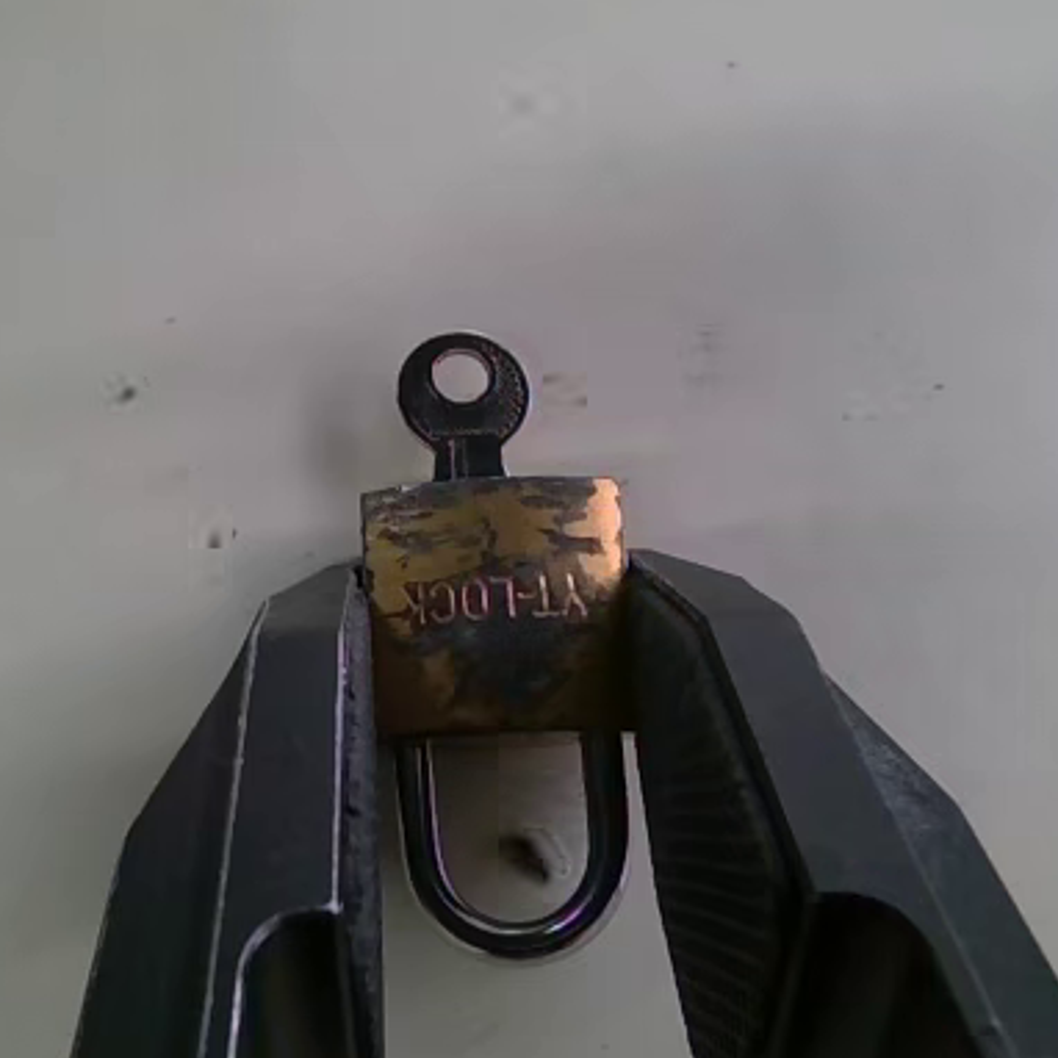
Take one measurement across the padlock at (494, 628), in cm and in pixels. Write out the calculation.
Real size ≈ 5.4 cm
Edges: (492, 341), (498, 953)
Size in the image = √((498 - 492)² + (953 - 341)²) = 612 px
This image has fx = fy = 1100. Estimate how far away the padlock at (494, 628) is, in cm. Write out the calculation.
Depth = focal length × real size / size in the image = 1100 × 5.4 / 612 = 9.7 cm
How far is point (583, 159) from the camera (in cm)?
12.8
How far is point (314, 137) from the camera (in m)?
0.128
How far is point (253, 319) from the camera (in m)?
0.120
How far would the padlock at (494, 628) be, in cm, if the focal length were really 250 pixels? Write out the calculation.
Depth = focal length × real size / size in the image = 250 × 5.4 / 612 = 2.2 cm
